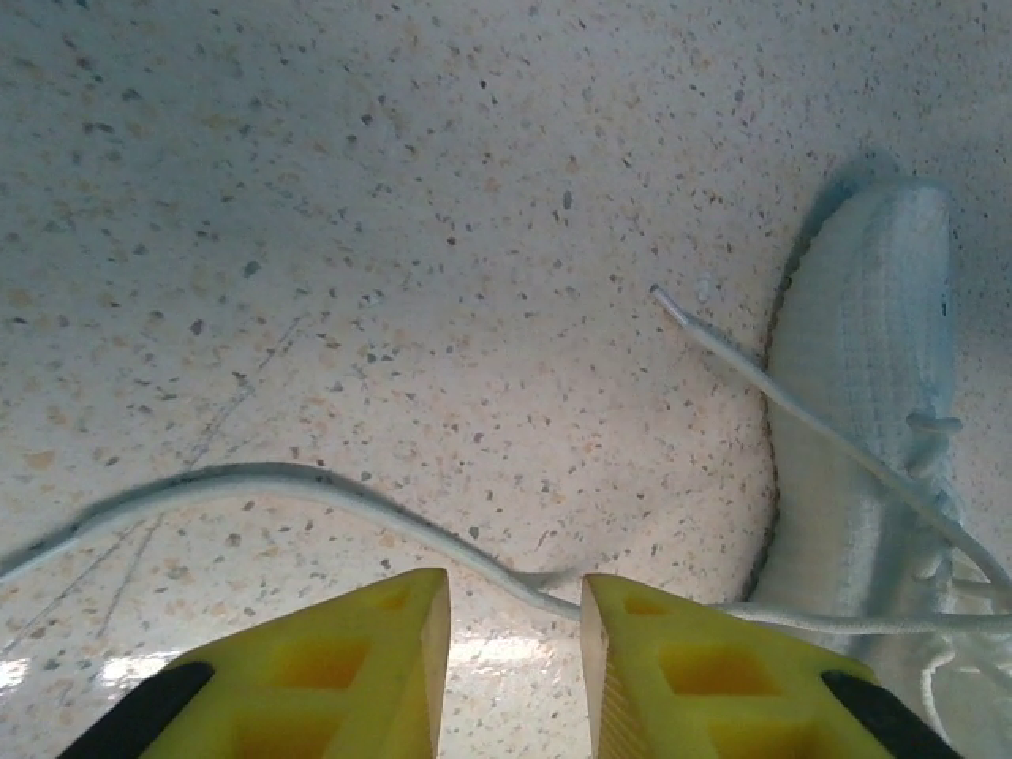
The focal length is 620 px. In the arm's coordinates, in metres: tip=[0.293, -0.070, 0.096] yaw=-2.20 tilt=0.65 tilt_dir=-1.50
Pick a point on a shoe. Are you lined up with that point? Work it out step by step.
Shoe: pixel (870, 394)
Spot straight below the gripper: (359, 484)
Offset right in the picture ≈ 0.168 m
Offset up in the picture ≈ 0.021 m
Picture right, in the arm's axes = (cos(yaw), sin(yaw)) = (cos(-2.20), sin(-2.20)) = (-0.589, -0.808)
Picture up, in the arm's axes = (-sin(yaw), cos(yaw)) = (0.808, -0.589)
Move = offset right · picture right + offset up · picture up = 0.168 · (-0.589, -0.808) + 0.021 · (0.808, -0.589) = (-0.082, -0.148) m
Target = tip + move = (0.293, -0.070) + (-0.082, -0.148) = (0.211, -0.218) m
Distance to move = √((-0.082)² + (-0.148)²) = 0.169 m
Lined up (within 0.02 m)? 0.169 ≥ 0.02, so no
